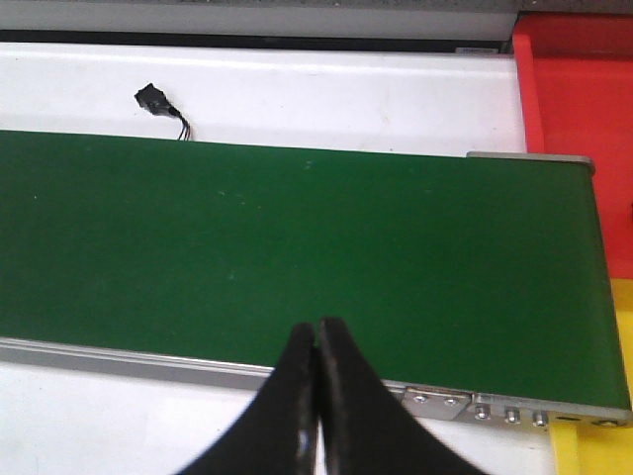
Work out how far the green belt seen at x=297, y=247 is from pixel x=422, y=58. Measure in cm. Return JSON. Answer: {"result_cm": 26.3}
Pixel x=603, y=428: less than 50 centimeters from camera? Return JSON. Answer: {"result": true}
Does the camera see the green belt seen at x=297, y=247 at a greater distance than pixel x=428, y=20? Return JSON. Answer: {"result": false}
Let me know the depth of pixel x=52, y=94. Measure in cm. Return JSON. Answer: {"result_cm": 47.4}
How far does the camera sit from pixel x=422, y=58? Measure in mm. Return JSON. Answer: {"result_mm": 458}
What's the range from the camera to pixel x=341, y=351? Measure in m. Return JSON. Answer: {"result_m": 0.097}
